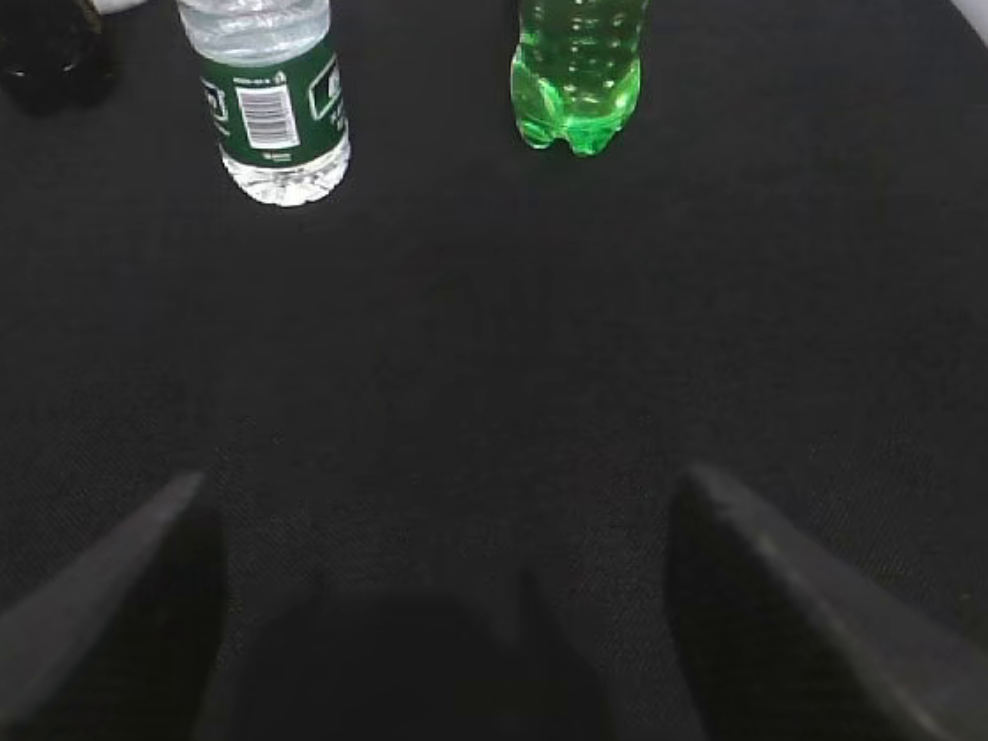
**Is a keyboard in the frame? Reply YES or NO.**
NO

